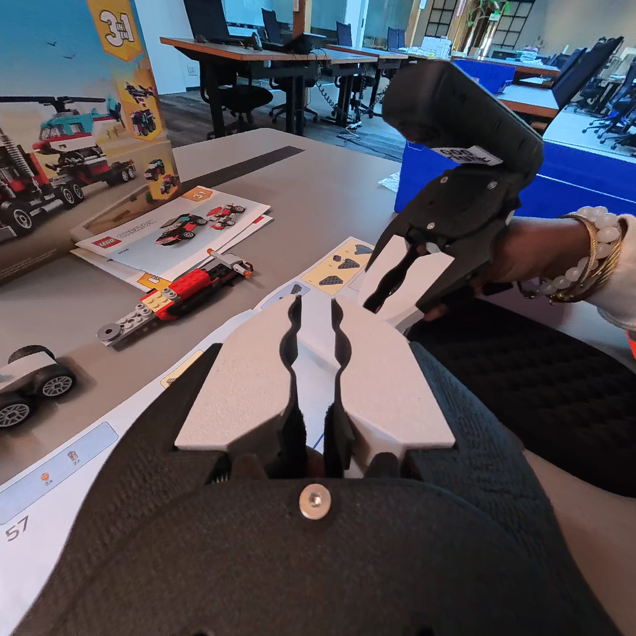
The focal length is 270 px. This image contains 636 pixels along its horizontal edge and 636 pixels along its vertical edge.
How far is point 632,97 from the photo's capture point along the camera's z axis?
4.115 m

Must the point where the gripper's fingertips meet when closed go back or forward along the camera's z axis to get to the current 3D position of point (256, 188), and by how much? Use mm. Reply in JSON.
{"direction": "forward", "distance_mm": 301}

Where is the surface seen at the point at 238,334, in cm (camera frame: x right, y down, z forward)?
(-2.9, 0.6, 9.8)

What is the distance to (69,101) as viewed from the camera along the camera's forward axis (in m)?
0.240

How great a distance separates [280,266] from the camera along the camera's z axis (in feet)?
0.995

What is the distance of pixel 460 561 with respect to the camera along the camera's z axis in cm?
4.2

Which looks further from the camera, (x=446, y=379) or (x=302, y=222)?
(x=302, y=222)

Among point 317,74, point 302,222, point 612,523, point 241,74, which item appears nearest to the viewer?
point 612,523

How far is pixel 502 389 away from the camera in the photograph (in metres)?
0.193

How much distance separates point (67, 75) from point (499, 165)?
360 millimetres

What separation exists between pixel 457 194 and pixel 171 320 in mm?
249

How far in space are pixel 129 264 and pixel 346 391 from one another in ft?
0.961

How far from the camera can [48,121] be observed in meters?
0.231

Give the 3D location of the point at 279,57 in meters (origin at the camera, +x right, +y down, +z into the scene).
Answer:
(-0.282, -1.882, 1.931)

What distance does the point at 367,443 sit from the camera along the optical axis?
68 mm

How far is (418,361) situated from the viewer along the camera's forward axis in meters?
0.086

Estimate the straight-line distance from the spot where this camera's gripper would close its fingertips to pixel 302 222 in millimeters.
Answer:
266

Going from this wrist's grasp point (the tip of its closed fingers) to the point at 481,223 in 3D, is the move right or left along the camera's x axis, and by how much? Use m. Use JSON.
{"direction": "right", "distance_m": 0.105}

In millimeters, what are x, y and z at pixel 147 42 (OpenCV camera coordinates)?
(-2325, -3769, 3647)

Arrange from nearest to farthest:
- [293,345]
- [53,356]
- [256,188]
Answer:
[293,345] → [53,356] → [256,188]

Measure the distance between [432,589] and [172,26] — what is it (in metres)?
6.014

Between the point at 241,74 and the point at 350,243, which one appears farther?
the point at 241,74

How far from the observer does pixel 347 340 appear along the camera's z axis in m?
0.096

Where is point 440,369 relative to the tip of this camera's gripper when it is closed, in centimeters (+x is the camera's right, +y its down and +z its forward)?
(3.9, 2.6, -6.0)

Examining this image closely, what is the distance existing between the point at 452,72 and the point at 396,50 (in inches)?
256.74

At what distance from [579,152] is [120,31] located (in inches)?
23.60

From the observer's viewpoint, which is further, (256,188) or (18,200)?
(256,188)
